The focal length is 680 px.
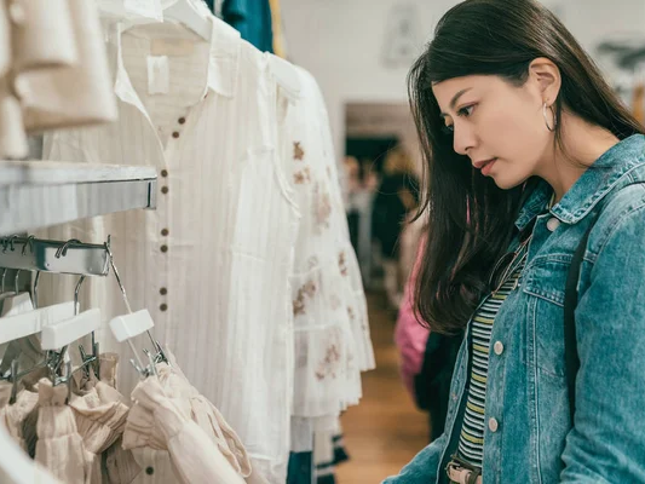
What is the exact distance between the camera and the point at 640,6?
250 inches

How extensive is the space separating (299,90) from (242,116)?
0.67ft

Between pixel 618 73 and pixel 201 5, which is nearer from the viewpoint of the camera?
pixel 201 5

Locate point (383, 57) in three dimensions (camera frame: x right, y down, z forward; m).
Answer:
(0.58, -1.78, 6.58)

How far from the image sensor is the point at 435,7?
644 centimetres

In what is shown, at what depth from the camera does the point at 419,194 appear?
4.96 feet

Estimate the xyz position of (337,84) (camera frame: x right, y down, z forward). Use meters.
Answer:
(0.14, -1.53, 6.60)

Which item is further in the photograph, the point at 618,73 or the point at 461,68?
the point at 618,73

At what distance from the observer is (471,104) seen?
111 cm

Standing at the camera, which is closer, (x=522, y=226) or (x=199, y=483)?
(x=199, y=483)

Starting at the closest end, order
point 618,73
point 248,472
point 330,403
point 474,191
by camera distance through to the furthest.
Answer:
point 248,472 < point 474,191 < point 330,403 < point 618,73

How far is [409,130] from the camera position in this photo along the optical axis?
731 cm

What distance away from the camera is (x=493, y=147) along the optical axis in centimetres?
112

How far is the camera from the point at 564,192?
113cm

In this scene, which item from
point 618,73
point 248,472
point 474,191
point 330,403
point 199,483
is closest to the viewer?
point 199,483

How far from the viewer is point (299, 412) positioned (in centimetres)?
181

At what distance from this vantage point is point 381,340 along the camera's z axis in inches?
245

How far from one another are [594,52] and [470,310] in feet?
18.3

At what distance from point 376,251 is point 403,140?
170cm

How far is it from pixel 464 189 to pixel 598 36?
19.0 feet

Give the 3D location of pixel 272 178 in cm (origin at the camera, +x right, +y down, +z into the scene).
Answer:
(-11, -14, 152)

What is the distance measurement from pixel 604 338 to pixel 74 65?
716 mm

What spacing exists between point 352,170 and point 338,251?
5635 mm
